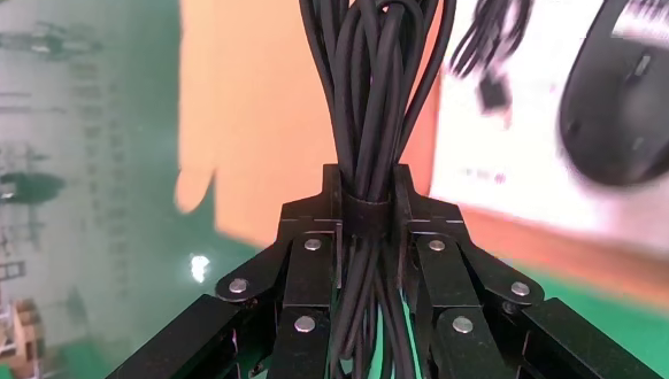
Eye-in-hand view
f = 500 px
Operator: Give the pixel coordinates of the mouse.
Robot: (655, 63)
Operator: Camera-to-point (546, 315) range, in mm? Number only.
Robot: 101
